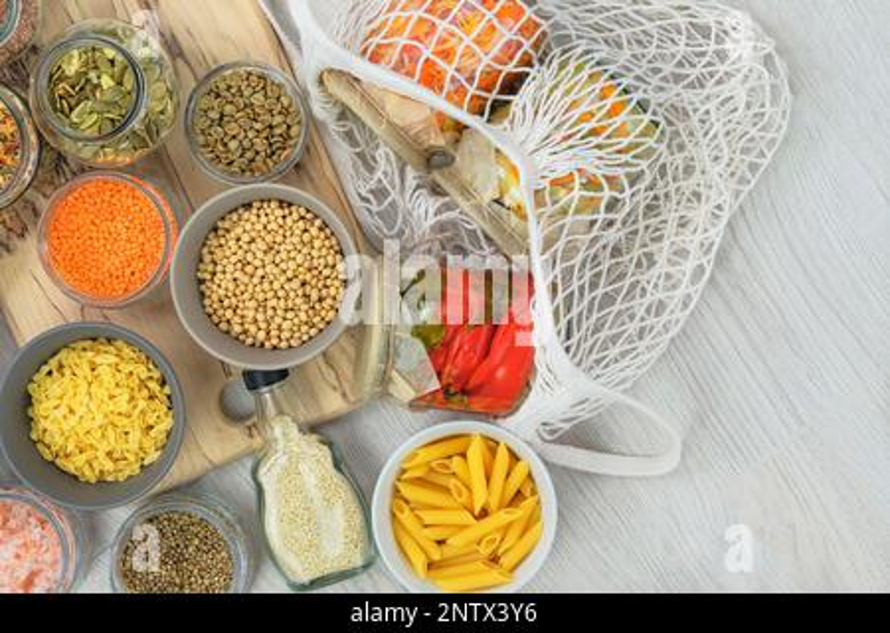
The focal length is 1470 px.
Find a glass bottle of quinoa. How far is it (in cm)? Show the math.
Pixel: (305, 495)
Endpoints: (262, 372), (335, 580)
Size in the image = √((335 - 262)² + (580 - 372)²) = 220 px
Physical size ≈ 15.1 cm
Depth = focal length × physical size / size in the image = 1470 × 15.1 / 220 = 100.9 cm
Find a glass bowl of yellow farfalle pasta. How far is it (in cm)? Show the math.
Pixel: (463, 511)
Endpoints: (372, 515), (554, 507)
Size in the image = √((554 - 372)² + (515 - 507)²) = 182 px
Physical size ≈ 12.6 cm
Depth = focal length × physical size / size in the image = 1470 × 12.6 / 182 = 101.8 cm
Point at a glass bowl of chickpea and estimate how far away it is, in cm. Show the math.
Pixel: (266, 277)
Endpoints: (173, 270), (360, 285)
Size in the image = √((360 - 173)² + (285 - 270)²) = 188 px
Physical size ≈ 12.7 cm
Depth = focal length × physical size / size in the image = 1470 × 12.7 / 188 = 99.3 cm
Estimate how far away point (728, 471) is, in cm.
106.7
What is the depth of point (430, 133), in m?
0.963
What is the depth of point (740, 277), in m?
1.061
